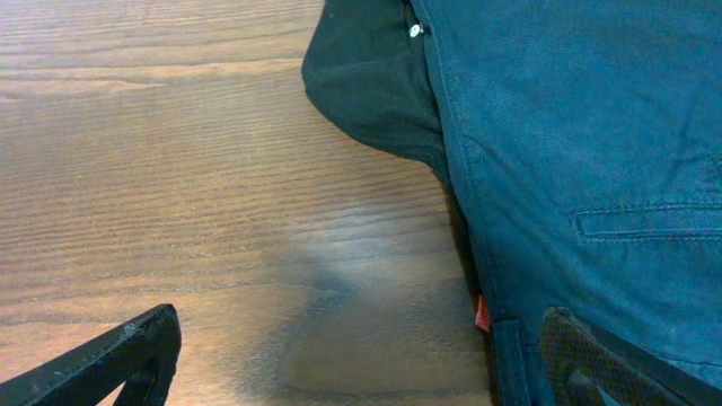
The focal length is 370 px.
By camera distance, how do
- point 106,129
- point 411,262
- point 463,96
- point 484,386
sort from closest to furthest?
point 484,386
point 411,262
point 463,96
point 106,129

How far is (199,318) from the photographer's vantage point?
18.6 centimetres

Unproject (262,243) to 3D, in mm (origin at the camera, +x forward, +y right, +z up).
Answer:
(208, -54, -24)

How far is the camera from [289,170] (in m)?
0.23

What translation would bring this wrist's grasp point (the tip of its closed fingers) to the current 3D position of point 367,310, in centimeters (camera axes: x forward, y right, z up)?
(9.3, 0.5, -2.1)

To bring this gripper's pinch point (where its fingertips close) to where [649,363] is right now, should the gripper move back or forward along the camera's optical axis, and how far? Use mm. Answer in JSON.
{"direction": "back", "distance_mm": 25}

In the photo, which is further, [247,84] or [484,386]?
[247,84]

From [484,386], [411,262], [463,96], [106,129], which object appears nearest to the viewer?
[484,386]

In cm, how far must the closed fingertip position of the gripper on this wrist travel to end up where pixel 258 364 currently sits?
10.2

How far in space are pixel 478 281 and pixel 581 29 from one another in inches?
6.91

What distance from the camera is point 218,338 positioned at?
0.18 m

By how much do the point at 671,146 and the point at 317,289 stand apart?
212 millimetres

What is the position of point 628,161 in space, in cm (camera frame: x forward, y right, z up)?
(20.1, 15.0, 2.2)

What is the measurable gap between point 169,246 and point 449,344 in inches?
6.32

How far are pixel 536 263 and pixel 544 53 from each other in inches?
5.30

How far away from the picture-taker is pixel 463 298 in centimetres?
19.0

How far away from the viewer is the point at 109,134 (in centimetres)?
25.1

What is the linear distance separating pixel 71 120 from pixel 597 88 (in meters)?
0.35

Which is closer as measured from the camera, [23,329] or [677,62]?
[23,329]

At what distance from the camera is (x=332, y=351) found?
0.582ft

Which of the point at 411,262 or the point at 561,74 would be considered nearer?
the point at 411,262

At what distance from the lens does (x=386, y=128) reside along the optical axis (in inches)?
9.29

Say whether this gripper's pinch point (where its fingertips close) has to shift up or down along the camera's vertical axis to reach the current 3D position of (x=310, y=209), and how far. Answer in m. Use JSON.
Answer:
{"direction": "up", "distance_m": 0.030}

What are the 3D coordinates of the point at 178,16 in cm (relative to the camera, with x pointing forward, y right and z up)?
(32.2, -15.9, 16.4)

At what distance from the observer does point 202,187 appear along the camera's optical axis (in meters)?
0.23

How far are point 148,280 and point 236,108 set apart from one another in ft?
0.43

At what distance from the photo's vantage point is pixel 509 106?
21.7 cm
